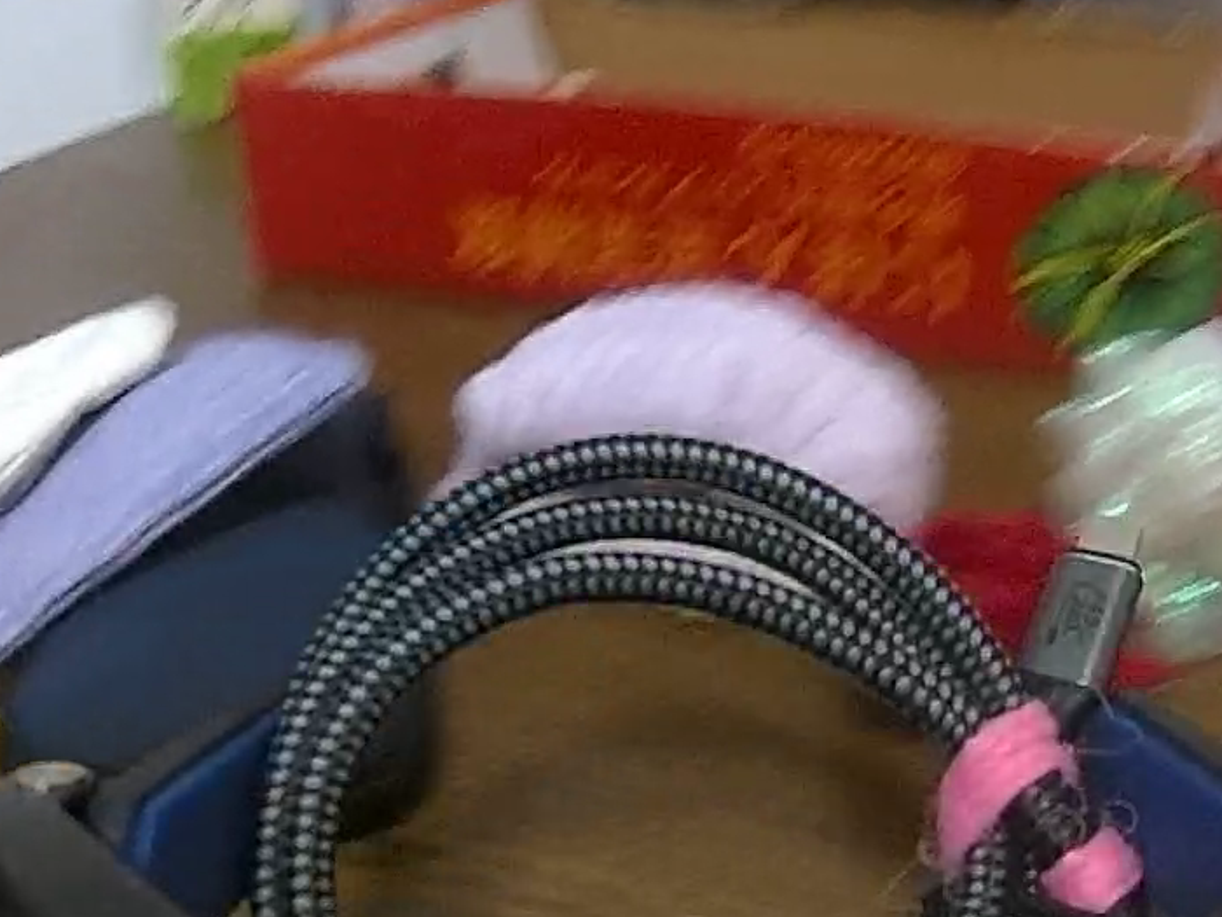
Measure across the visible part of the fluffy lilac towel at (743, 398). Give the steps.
Real size ≈ 9.3 cm
Opposite edges: (487, 367), (941, 423)
Apparent size = √((941 - 487)² + (423 - 367)²) = 457 px
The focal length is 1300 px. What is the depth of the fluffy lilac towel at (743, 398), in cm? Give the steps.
Distance = focal length × real size / apparent size = 1300 × 9.3 / 457 = 26.5 cm
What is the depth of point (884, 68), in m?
0.56
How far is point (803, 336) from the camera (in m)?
0.26
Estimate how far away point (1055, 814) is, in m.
0.12
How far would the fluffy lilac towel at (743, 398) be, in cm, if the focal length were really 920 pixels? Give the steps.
Distance = focal length × real size / apparent size = 920 × 9.3 / 457 = 18.7 cm
